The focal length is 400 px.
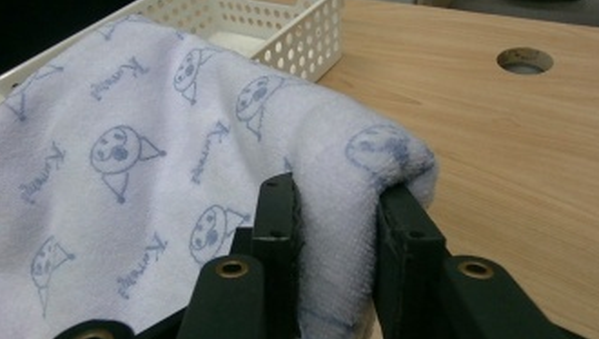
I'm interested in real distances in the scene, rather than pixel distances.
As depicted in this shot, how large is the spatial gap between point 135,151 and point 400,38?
376mm

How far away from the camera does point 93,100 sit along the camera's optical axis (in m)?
0.165

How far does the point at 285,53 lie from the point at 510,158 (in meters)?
0.202

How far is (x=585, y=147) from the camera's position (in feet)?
0.986

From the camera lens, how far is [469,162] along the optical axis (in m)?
0.307

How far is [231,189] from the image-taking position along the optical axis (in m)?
0.129

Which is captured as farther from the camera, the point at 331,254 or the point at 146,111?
the point at 146,111

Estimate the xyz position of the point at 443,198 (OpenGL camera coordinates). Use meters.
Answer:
(0.105, -0.021, -0.287)

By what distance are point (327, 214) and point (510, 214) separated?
0.230 meters

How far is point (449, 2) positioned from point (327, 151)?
72.61 inches

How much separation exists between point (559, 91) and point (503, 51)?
0.079 m

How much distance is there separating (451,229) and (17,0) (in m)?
1.106

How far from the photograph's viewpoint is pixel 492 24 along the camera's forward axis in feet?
1.463

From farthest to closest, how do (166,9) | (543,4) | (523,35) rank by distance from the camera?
(543,4)
(166,9)
(523,35)

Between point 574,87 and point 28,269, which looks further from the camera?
point 574,87

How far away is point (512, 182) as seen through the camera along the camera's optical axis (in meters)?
0.288

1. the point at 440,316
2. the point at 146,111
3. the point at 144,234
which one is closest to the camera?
the point at 440,316

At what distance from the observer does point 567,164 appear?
11.49 inches

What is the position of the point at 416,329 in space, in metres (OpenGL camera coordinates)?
(0.023, -0.031, -0.076)

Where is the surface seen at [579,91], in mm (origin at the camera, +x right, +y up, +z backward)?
(244, 68, -346)

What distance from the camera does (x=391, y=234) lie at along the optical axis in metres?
0.078

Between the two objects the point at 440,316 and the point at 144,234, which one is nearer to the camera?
the point at 440,316

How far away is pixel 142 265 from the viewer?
133 mm
